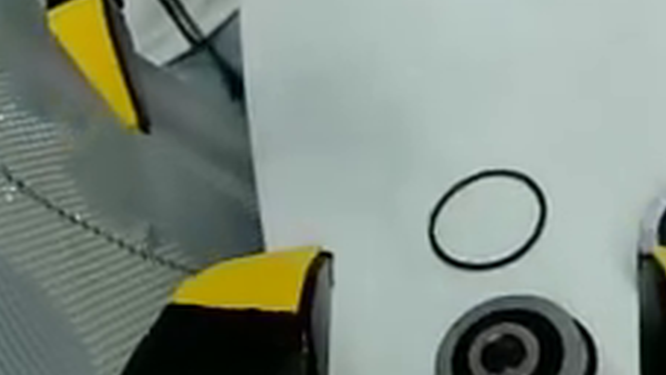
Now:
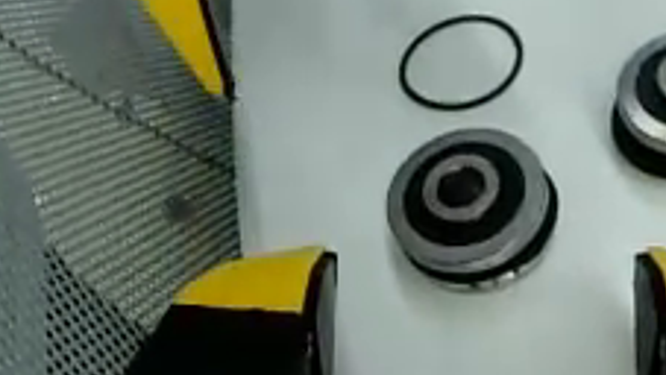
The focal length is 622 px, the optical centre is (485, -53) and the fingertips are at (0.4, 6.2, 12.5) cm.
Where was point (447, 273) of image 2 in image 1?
out of view
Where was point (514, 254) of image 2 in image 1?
out of view
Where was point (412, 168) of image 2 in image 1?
[455, 337]
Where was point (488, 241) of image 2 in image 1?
out of view
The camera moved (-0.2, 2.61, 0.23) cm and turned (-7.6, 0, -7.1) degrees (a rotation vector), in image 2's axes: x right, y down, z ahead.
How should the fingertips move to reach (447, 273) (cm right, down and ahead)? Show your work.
Same point in image 1: out of view, so can't triangulate
Estimated depth ~ 13.5 cm
Right of the camera ~ -0.9 cm
Down from the camera ~ 7.9 cm
Offset = (right, down, depth) - fingertips = (-0.9, 7.9, 13.5) - (0.4, 6.2, 12.5) = (-1.3, 1.7, 1.0) cm
Would closing now pinch that exact spot? maybe
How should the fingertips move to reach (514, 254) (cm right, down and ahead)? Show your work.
Same point in image 1: out of view, so can't triangulate
Estimated depth ~ 13.5 cm
Right of the camera ~ 0.7 cm
Down from the camera ~ 7.3 cm
Offset = (right, down, depth) - fingertips = (0.7, 7.3, 13.5) - (0.4, 6.2, 12.5) = (0.3, 1.1, 1.0) cm
Would closing now pinch that exact spot? maybe
